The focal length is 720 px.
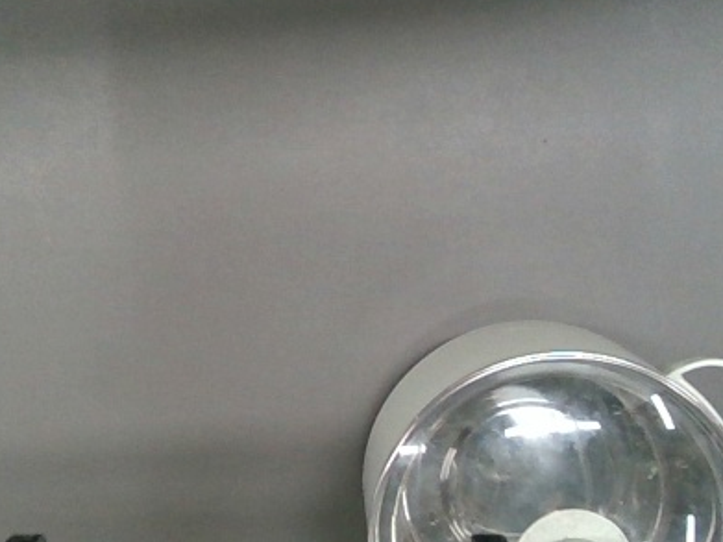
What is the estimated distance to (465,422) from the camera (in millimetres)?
535

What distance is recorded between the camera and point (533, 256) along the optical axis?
22.64 inches

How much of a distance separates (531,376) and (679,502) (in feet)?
0.53

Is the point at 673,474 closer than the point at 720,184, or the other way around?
the point at 673,474

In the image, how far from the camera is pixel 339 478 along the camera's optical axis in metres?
0.58

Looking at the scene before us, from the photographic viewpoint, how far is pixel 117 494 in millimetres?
582

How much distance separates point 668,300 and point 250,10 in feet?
1.30

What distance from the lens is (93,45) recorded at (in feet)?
1.84

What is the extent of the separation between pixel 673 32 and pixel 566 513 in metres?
0.37

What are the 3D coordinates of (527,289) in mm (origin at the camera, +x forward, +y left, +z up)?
(576, -129, -15)

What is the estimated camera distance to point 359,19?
0.56 m

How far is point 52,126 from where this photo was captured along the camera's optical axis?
56.4 centimetres

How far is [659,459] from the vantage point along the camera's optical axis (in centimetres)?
53.1

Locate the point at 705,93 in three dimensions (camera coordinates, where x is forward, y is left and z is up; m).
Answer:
(0.570, -0.257, 0.133)

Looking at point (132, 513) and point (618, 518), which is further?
point (132, 513)

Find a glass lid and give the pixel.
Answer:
(563,520)

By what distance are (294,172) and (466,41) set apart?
16.5 centimetres
